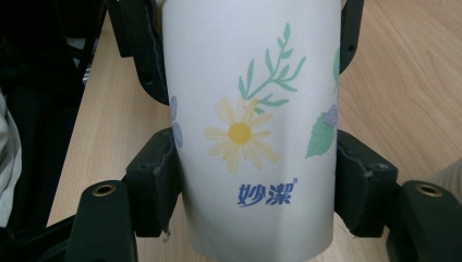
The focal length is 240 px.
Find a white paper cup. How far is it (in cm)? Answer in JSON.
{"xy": [252, 51], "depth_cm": 6.0}
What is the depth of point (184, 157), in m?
0.07
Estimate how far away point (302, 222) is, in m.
0.07
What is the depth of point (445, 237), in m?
0.05
